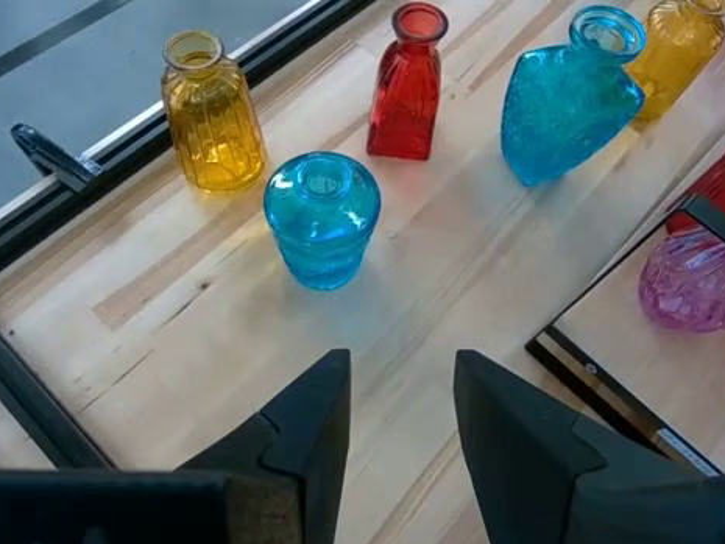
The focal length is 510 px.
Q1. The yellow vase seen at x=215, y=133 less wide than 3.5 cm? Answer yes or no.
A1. no

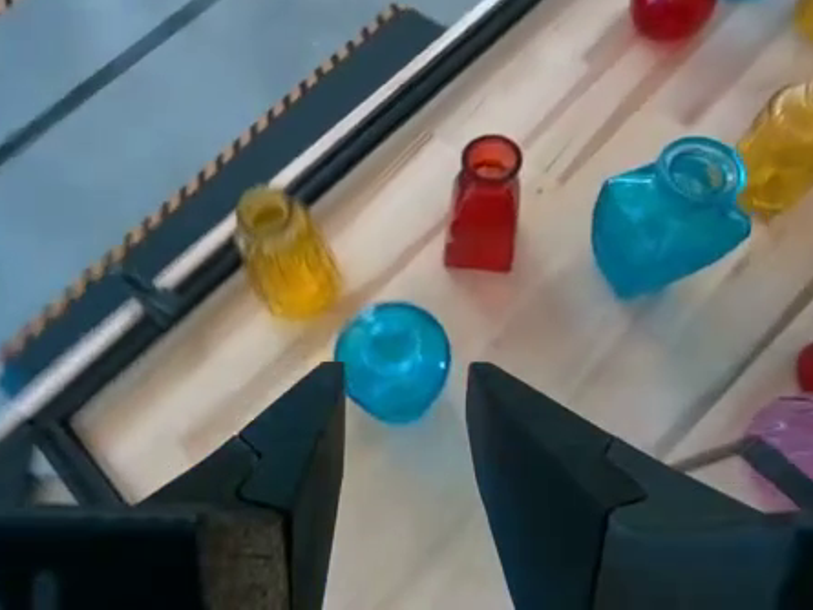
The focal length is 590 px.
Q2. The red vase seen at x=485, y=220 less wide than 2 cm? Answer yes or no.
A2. no

